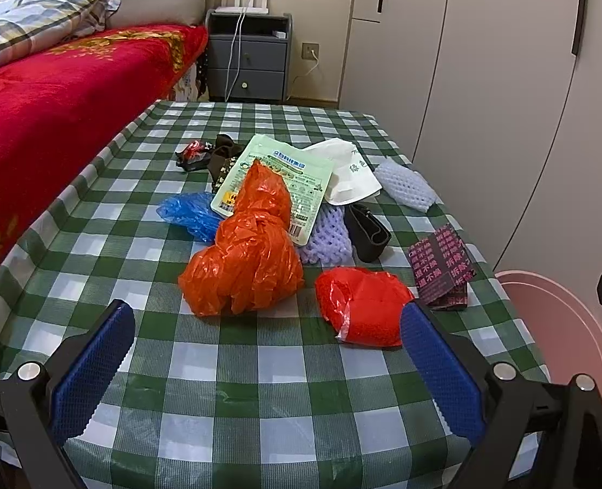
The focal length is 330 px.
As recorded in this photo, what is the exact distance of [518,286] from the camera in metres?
0.392

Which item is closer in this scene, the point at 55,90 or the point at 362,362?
the point at 362,362

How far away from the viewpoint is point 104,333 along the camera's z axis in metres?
0.083

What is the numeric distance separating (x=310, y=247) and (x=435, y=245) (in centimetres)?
12.3

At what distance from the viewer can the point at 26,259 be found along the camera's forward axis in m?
0.224

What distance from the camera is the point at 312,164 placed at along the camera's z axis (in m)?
0.362

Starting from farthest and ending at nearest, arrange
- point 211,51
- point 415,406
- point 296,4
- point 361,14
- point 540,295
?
point 296,4 > point 361,14 > point 211,51 > point 540,295 > point 415,406

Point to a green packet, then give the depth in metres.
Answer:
(306,181), 0.348 metres

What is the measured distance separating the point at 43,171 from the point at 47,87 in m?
0.147

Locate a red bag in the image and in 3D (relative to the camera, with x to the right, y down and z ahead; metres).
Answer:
(357, 304), at (0.042, 0.044, 0.240)

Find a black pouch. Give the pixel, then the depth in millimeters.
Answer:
[368,234], 336 millimeters

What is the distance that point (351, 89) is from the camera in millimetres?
1422

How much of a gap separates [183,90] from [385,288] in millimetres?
889

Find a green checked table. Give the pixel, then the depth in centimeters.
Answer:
[247,401], 19.7 centimeters

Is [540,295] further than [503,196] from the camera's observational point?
No

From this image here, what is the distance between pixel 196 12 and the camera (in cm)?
102.8

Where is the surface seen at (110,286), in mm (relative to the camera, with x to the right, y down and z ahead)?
(-158, 39, 247)

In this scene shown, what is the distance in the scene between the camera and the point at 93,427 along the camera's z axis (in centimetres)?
15.5

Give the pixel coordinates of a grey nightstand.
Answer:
(249, 57)

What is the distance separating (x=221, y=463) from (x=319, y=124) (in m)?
0.585

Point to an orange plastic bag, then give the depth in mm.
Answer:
(247, 255), 215 mm

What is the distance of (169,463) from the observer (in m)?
0.153

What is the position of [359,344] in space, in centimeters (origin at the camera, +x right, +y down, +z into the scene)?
(4.5, 7.6, 24.4)
